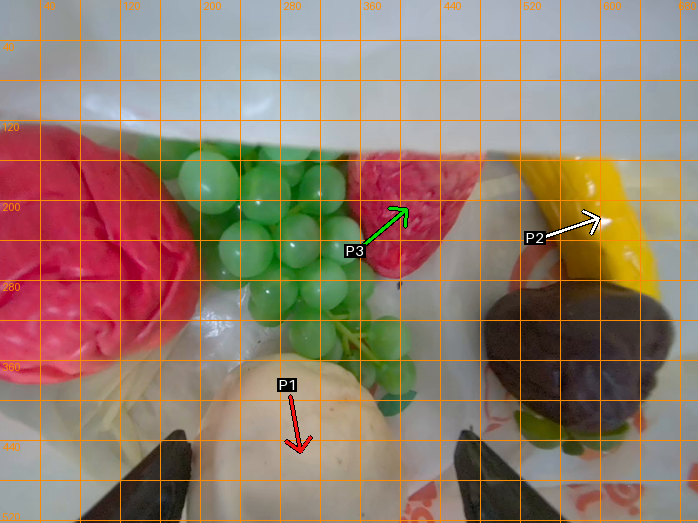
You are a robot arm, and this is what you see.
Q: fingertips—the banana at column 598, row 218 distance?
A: 15.6 centimetres.
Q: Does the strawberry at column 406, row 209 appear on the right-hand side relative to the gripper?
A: Yep.
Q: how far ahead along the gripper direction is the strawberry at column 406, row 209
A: 5.1 centimetres.
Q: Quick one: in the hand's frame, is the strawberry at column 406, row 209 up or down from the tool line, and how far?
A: Up 5.8 centimetres.
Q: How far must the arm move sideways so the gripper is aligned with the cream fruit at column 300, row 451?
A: Left 0.4 centimetres.
